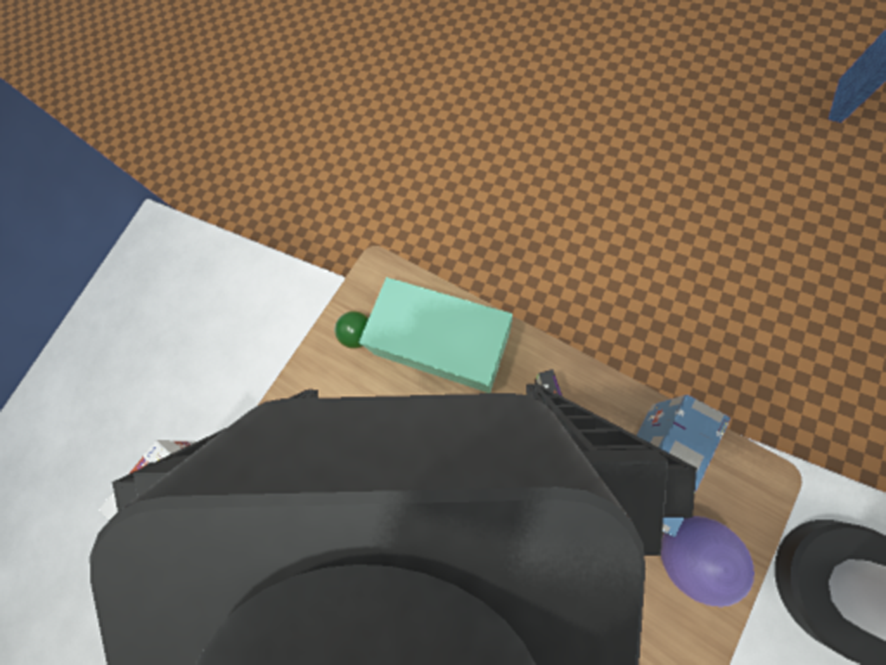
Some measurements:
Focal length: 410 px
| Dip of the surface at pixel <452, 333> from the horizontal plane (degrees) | 0 |
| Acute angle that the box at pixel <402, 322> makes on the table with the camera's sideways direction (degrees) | 20 |
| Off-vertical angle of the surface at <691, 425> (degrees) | 90 |
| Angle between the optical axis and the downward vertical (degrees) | 18 |
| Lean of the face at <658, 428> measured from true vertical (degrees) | 0 |
